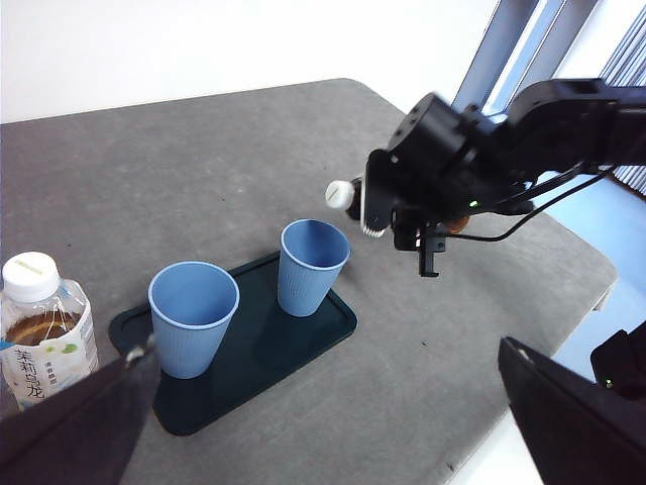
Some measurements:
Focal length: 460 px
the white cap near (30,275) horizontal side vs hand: left
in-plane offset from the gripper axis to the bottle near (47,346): 19 cm to the left, then 10 cm down
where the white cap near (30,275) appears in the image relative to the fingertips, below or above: above
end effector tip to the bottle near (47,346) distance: 27 cm
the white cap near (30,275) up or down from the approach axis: down
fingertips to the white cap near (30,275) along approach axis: 16 cm
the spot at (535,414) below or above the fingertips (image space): below
